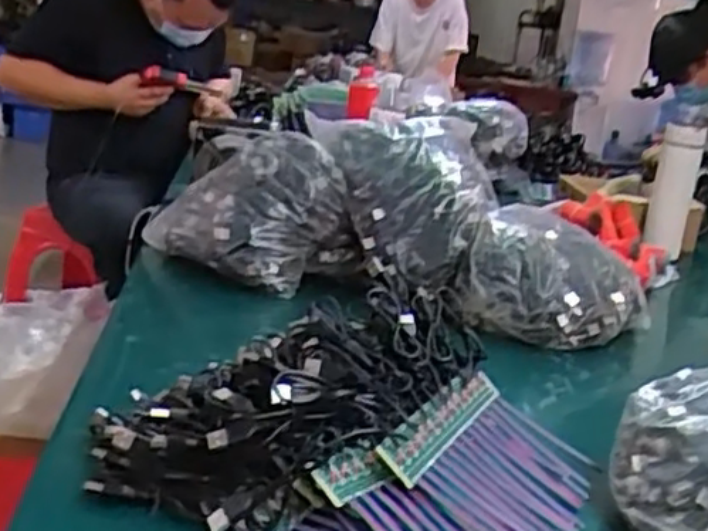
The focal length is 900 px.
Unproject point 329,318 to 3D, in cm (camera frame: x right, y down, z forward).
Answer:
(-1.8, 4.0, 68.3)

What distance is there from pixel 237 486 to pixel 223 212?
0.550m

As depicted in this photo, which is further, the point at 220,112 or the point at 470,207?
the point at 220,112

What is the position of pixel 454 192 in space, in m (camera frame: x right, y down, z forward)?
(0.116, -0.084, 1.030)

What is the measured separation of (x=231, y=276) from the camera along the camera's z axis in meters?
1.064

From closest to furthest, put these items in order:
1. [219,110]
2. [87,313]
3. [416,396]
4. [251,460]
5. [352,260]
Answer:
[251,460] < [416,396] < [352,260] < [87,313] < [219,110]

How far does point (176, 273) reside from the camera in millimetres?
1149

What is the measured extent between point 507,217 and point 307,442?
521 mm

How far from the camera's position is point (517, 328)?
99.4 centimetres

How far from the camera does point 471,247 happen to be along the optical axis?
99.6 centimetres

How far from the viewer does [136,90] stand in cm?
211.6

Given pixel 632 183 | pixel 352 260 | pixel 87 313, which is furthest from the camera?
pixel 87 313

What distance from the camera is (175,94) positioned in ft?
7.252

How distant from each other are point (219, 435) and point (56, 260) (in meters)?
2.124

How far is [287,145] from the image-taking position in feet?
3.650

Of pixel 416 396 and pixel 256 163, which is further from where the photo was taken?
pixel 256 163

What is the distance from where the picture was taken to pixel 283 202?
1.050 meters

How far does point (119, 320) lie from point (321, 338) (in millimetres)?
393

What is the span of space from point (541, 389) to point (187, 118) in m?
1.525

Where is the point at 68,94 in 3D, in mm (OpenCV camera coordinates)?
(-689, -413, 2205)

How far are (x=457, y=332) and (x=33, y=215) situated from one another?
2.104m

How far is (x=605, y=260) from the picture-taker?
3.361ft

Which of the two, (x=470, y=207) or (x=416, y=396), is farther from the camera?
(x=470, y=207)
